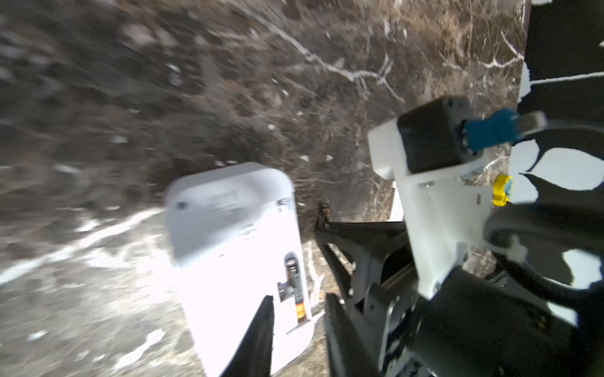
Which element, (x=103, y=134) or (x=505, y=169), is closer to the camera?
(x=103, y=134)

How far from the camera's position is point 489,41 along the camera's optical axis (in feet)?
1.091

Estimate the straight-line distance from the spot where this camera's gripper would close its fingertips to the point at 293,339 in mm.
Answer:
86

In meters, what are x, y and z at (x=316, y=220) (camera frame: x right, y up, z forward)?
(0.020, -0.035, 0.210)

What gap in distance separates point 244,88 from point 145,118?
0.069m

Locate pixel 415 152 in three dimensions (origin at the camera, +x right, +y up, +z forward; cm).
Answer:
(5.9, 1.4, 10.5)

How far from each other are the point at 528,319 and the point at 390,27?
0.818 feet

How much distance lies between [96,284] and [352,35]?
0.270 metres

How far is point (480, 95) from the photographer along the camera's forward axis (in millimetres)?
341

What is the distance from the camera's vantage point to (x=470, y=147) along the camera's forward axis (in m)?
0.094

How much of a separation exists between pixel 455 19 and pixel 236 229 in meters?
0.373

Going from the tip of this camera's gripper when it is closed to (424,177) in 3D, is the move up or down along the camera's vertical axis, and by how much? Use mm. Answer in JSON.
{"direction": "up", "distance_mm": 53}

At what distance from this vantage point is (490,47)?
33.6 cm

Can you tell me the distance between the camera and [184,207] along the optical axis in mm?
108

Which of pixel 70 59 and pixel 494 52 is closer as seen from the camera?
pixel 70 59

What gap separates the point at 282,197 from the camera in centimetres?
13.7

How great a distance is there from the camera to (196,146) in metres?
0.149

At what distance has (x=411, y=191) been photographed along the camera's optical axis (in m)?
0.107

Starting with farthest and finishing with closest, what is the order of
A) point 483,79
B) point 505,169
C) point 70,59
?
point 505,169, point 483,79, point 70,59

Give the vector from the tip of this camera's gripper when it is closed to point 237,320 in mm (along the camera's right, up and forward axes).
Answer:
(-36, -29, 35)

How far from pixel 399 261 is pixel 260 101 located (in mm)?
146

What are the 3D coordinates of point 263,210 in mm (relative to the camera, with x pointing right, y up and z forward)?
(-20, -16, 130)

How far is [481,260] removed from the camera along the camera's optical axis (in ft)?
1.421

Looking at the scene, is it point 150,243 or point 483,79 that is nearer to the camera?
point 150,243

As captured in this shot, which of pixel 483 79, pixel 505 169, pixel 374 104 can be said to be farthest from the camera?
pixel 505 169

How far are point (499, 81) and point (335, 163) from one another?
1.250 ft

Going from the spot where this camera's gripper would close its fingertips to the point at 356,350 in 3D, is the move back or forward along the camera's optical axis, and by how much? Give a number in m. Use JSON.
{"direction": "back", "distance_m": 0.032}
